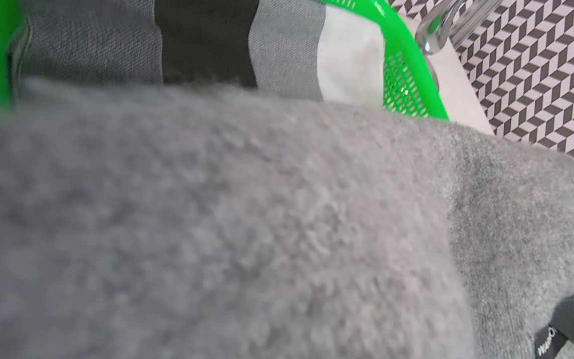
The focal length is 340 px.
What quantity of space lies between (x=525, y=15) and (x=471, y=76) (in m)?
0.163

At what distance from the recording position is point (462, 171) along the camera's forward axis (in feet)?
0.488

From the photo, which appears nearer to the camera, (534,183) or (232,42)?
(534,183)

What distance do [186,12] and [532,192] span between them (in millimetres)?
287

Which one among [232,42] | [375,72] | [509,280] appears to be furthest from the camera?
[375,72]

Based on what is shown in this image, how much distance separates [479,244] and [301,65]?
0.262 metres

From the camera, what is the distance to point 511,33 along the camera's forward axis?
0.631 metres

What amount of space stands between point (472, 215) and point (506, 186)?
0.026 m

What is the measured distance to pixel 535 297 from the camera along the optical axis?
0.140 m

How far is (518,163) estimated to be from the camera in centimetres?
15.6

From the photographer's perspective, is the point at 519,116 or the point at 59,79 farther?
the point at 519,116

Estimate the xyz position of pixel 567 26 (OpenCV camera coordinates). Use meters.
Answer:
(0.541, -0.281, 0.538)

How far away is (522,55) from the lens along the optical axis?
617mm

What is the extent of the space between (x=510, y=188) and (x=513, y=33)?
2.220 ft

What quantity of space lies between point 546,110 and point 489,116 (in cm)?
12.6

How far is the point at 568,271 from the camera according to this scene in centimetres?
14.0

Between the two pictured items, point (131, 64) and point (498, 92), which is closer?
point (131, 64)

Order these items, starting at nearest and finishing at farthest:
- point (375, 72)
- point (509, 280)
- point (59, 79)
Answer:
point (509, 280)
point (59, 79)
point (375, 72)

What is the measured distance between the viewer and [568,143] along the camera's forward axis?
0.555 m

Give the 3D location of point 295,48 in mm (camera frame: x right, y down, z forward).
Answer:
(12, -124, 347)

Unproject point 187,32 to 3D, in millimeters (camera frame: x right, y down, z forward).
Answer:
(-77, -113, 303)

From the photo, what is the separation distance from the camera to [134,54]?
28.1 cm

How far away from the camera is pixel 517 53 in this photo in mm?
624
